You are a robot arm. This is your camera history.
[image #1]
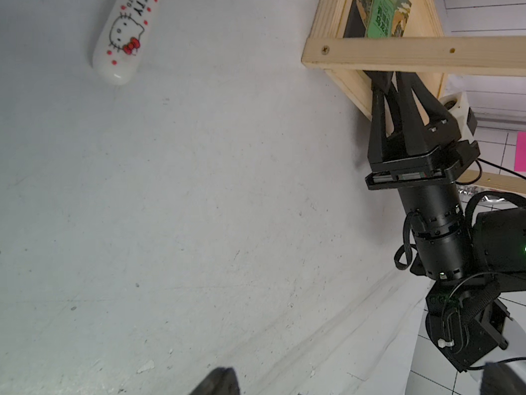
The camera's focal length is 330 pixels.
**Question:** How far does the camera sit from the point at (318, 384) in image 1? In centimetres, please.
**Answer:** 38.6

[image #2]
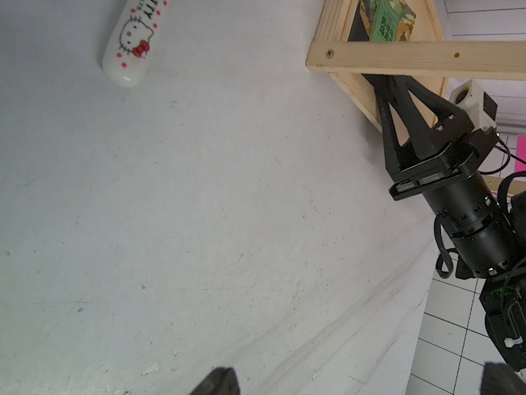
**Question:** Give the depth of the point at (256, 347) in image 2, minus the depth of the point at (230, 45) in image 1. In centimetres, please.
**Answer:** 6.9

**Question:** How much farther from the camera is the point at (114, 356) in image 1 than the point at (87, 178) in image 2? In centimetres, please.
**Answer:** 2.9

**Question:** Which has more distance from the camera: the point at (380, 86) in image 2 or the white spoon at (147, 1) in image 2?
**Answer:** point at (380, 86) in image 2

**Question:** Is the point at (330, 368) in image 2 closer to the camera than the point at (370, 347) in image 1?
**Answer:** Yes.

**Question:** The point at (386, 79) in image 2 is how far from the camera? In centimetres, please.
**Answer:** 25.0

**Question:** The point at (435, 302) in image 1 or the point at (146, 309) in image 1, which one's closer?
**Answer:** point at (146, 309) in image 1

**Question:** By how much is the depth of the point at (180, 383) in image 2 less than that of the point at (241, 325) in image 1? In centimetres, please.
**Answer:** 3.5

